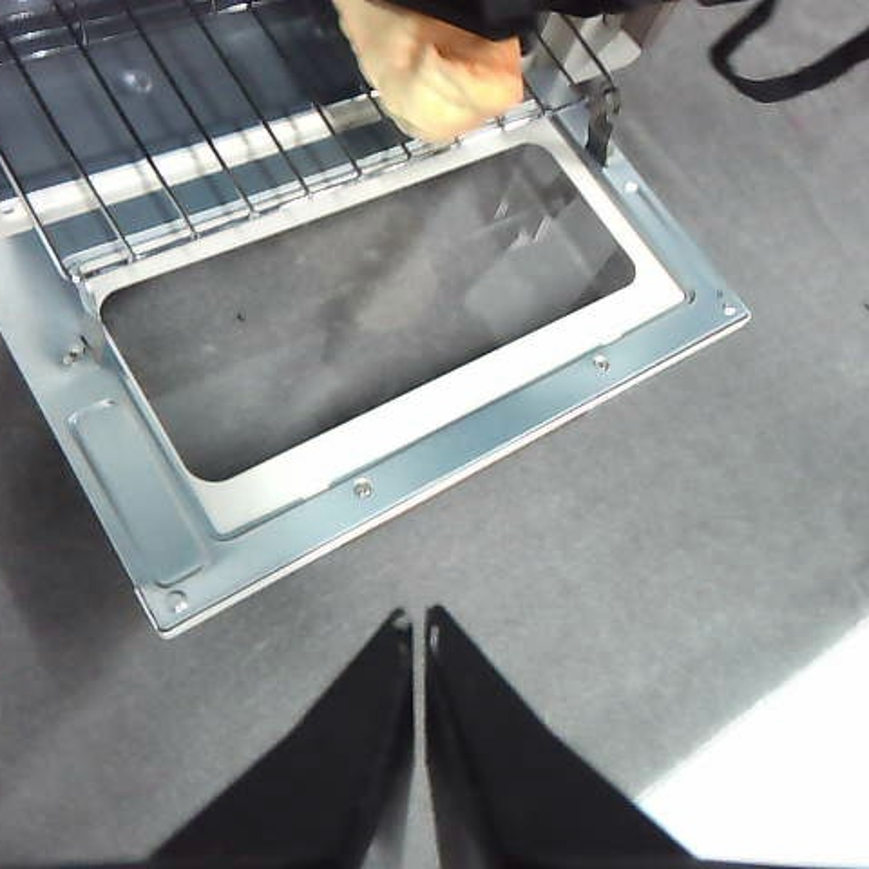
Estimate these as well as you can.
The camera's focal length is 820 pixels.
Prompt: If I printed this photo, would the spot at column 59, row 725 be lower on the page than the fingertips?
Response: yes

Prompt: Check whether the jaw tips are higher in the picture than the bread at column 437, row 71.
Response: no

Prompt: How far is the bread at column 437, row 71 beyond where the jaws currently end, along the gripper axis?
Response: around 20.3 cm

